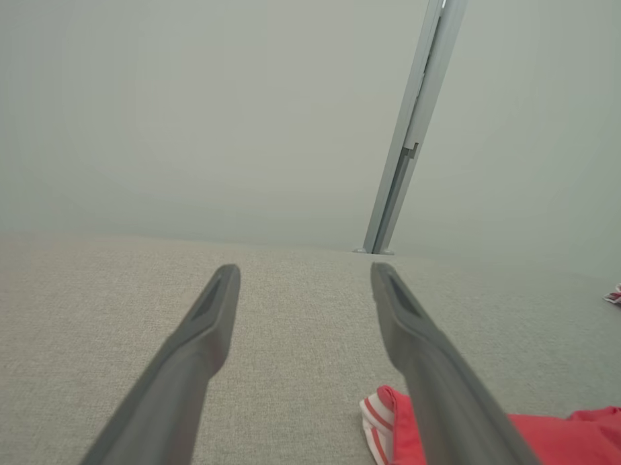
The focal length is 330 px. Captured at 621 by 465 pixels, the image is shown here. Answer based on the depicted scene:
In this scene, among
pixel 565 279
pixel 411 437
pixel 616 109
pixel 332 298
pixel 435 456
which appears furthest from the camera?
pixel 616 109

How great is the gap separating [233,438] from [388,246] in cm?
65.8

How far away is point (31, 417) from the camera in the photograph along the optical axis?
0.642ft

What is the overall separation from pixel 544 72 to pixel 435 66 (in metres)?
0.242

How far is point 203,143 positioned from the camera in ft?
2.020

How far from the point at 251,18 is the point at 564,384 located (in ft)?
2.089

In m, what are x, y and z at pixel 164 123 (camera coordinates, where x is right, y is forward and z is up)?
(-0.259, 0.585, 0.195)

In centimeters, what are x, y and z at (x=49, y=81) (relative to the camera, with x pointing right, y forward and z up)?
(-42.0, 51.4, 24.3)

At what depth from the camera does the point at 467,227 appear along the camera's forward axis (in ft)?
2.701

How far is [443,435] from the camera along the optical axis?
0.203 feet

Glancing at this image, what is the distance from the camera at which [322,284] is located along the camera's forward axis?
38.0cm

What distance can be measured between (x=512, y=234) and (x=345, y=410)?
79.5cm

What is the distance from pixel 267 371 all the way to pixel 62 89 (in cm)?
57.2

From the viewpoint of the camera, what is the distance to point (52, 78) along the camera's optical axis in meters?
0.514

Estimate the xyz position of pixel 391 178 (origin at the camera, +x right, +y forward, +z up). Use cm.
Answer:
(17.7, 73.0, 11.8)

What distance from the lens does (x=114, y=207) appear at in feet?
2.078

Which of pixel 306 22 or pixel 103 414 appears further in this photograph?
pixel 306 22

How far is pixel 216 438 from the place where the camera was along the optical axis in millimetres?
204

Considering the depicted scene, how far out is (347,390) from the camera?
24.7 cm

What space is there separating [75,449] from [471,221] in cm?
83.6

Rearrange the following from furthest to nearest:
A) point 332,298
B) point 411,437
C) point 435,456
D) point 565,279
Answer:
point 565,279, point 332,298, point 411,437, point 435,456

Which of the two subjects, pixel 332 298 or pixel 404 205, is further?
pixel 404 205

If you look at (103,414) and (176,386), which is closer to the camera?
(176,386)
